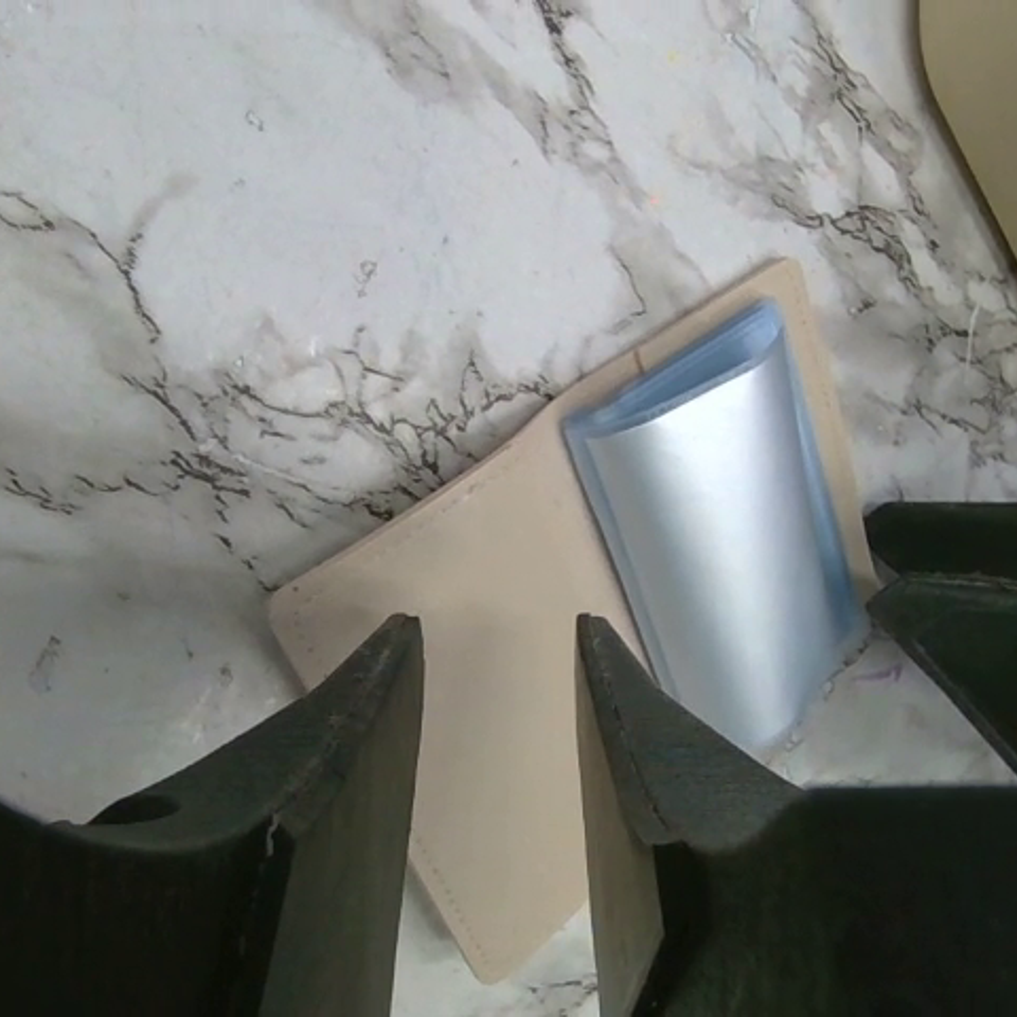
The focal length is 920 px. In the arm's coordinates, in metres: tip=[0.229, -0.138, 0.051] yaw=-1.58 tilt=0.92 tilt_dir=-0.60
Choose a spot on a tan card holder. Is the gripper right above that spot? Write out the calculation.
Tan card holder: at (484, 562)
Where the gripper would land: (386, 591)
Offset right in the picture ≈ 0.023 m
Offset up in the picture ≈ 0.002 m
Picture right, in the arm's axes = (cos(yaw), sin(yaw)) = (cos(-1.58), sin(-1.58)) = (-0.009, -1.000)
Picture up, in the arm's axes = (-sin(yaw), cos(yaw)) = (1.000, -0.009)
Move = offset right × picture right + offset up × picture up = 0.023 × (-0.009, -1.000) + 0.002 × (1.000, -0.009) = (0.002, -0.023) m
Target = tip + move = (0.229, -0.138) + (0.002, -0.023) = (0.231, -0.161) m
Distance to move = √(0.002² + (-0.023)²) = 0.023 m
Lined up (within 0.02 m)? 0.023 ≥ 0.02, so no
